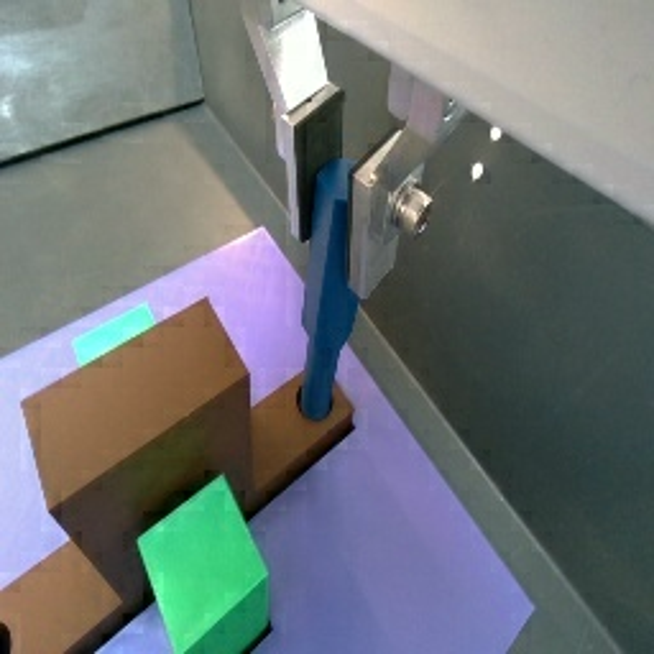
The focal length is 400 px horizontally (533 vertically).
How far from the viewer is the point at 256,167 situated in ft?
1.327

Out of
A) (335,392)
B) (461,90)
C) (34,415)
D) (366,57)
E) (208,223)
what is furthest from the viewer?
(208,223)

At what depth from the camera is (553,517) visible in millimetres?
238

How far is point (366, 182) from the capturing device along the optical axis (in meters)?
0.114

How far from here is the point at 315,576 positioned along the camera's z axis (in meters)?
0.175

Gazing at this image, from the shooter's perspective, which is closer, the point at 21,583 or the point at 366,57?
the point at 21,583

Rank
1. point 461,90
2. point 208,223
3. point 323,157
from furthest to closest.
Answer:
point 208,223, point 323,157, point 461,90

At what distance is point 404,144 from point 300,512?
0.441 feet

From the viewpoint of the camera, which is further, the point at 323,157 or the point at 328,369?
the point at 328,369

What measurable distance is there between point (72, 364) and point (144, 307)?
7.9cm

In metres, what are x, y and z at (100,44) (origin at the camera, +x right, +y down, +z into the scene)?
(-0.225, -0.218, 0.406)

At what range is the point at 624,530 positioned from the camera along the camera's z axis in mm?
211

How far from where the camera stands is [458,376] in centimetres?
27.2

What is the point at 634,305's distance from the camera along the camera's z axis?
0.633 ft

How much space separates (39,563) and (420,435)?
0.217 meters

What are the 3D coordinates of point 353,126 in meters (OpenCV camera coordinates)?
(0.026, -0.114, 0.302)

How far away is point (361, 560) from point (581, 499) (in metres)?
0.138

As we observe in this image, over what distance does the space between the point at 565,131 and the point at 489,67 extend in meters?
0.014

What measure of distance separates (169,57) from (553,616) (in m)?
0.508

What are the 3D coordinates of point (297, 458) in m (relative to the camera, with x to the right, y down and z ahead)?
(-0.011, 0.048, 0.192)

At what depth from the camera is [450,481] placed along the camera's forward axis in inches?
10.29

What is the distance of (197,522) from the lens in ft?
0.418

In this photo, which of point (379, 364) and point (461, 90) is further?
point (379, 364)
